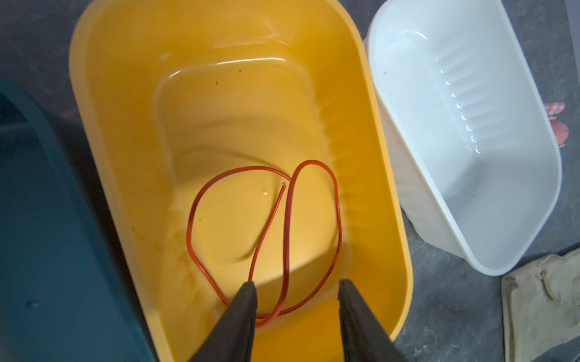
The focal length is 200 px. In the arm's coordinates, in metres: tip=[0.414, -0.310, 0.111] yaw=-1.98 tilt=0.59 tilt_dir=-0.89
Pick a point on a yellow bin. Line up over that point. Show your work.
Yellow bin: pixel (126, 125)
Going straight down, the gripper lands at: (261, 246)
Gap right in the picture ≈ -0.088 m
Gap up in the picture ≈ 0.082 m
Picture right, in the arm's axes = (cos(yaw), sin(yaw)) = (cos(-1.98), sin(-1.98)) = (-0.398, -0.917)
Picture up, in the arm's axes = (-sin(yaw), cos(yaw)) = (0.917, -0.398)
Move = gap right × picture right + gap up × picture up = -0.088 × (-0.398, -0.917) + 0.082 × (0.917, -0.398) = (0.110, 0.048) m
New position = tip + move = (0.414, -0.310) + (0.110, 0.048) = (0.524, -0.262) m
Length of the move = √(0.110² + 0.048²) = 0.120 m
Lined up before the move (within 0.02 m)? 0.120 ≥ 0.02, so no
